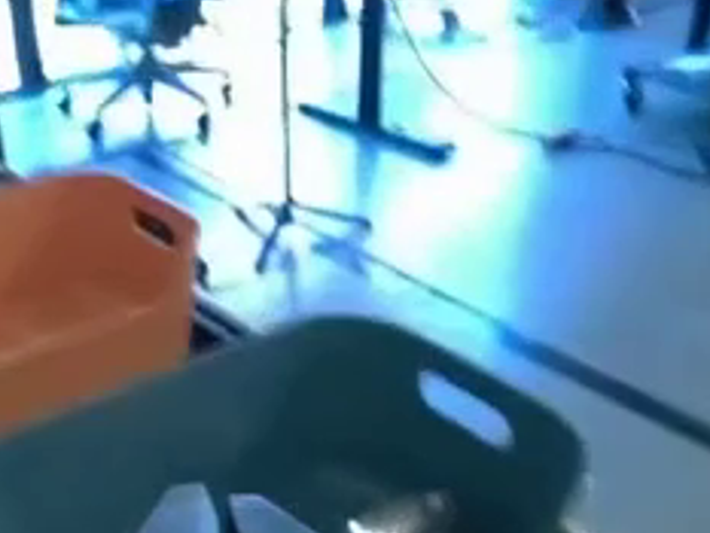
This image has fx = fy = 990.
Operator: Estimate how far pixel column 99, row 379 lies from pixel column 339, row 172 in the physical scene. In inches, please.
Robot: about 108.4 inches
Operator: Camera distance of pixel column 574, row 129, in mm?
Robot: about 3480 millimetres
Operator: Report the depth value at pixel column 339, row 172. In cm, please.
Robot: about 322.3 centimetres
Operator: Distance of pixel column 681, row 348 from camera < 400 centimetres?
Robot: yep
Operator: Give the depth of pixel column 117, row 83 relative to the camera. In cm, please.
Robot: about 349.2 centimetres
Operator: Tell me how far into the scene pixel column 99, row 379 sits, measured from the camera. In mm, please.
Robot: about 492 millimetres
